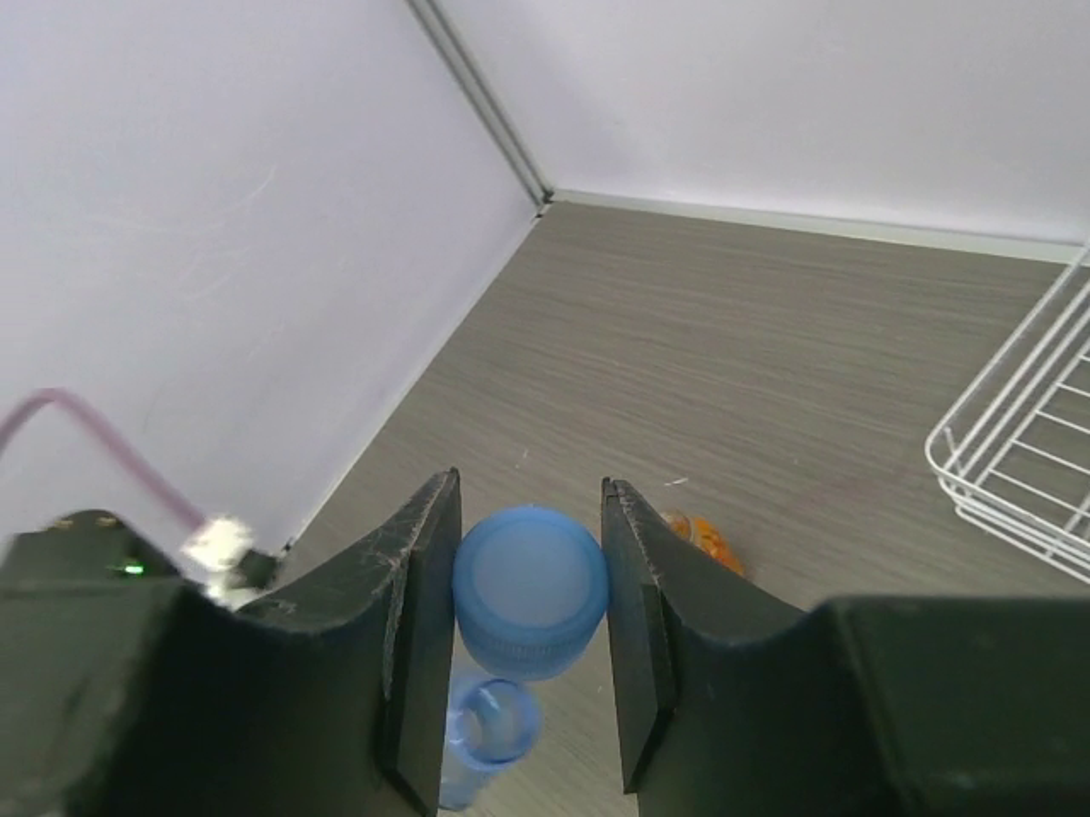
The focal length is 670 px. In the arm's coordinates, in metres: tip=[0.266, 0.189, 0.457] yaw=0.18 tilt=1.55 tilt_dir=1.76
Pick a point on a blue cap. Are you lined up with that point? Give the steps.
Blue cap: at (532, 582)
Going straight down, the gripper lands at: (832, 793)
Offset right in the picture ≈ 0.002 m
Offset up in the picture ≈ -0.026 m (measured in the arm's xy plane; from this camera angle, the point appears above the landing spot)
Picture right, in the arm's axes = (cos(yaw), sin(yaw)) = (cos(0.18), sin(0.18)) = (0.984, 0.179)
Picture up, in the arm's axes = (-sin(yaw), cos(yaw)) = (-0.179, 0.984)
Move = offset right × picture right + offset up × picture up = 0.002 × (0.984, 0.179) + (-0.026) × (-0.179, 0.984) = (0.007, -0.025) m
Goal = tip + move = (0.266, 0.189) + (0.007, -0.025) = (0.273, 0.164) m
Distance to move = √(0.007² + (-0.025)²) = 0.026 m
Lined up (within 0.02 m)? 0.026 ≥ 0.02, so no
